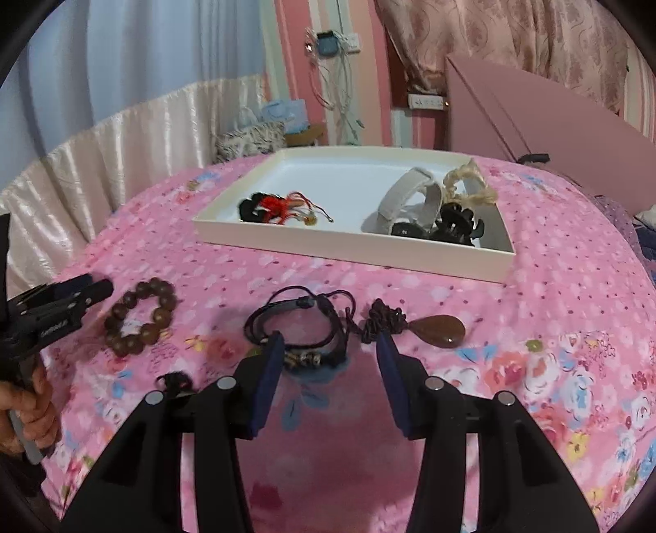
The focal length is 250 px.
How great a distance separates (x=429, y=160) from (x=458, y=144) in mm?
646

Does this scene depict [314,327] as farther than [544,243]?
No

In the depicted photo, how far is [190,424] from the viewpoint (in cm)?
6.1

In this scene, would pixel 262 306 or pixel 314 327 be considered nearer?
pixel 314 327

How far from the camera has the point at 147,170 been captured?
1.682 feet

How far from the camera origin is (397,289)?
0.194 meters

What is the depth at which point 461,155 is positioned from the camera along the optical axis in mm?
320

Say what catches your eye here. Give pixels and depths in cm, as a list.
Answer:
- tray (352, 249): 21.3 cm

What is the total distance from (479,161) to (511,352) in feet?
1.215

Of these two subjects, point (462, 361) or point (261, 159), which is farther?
point (261, 159)

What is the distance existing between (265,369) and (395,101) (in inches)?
43.71

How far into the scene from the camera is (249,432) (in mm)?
61

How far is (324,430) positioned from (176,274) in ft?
0.727

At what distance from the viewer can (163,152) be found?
0.541 meters

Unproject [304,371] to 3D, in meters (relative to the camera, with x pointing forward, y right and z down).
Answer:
(0.151, -0.015, 0.065)

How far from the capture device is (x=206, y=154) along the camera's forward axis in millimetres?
621

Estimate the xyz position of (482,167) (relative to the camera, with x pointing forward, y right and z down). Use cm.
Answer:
(34.5, 26.1, -17.3)

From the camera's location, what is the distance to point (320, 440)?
0.383ft
